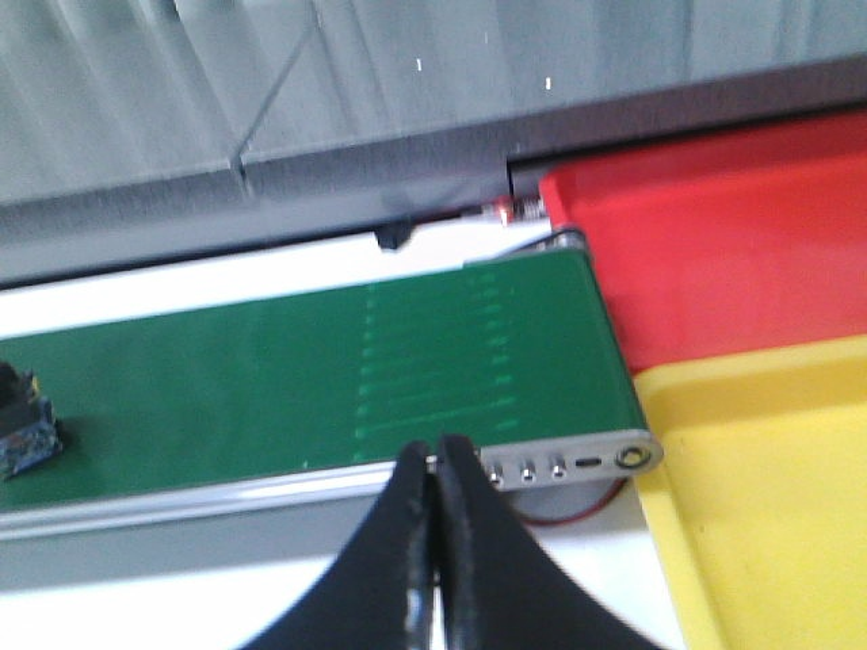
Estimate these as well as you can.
left or right: which way does the yellow tray near column 753, row 501 go to reach the green conveyor belt near column 495, row 351?
=> left
In image coordinates, must the yellow tray near column 753, row 501 move up or down to reach the green conveyor belt near column 495, row 351?
=> up
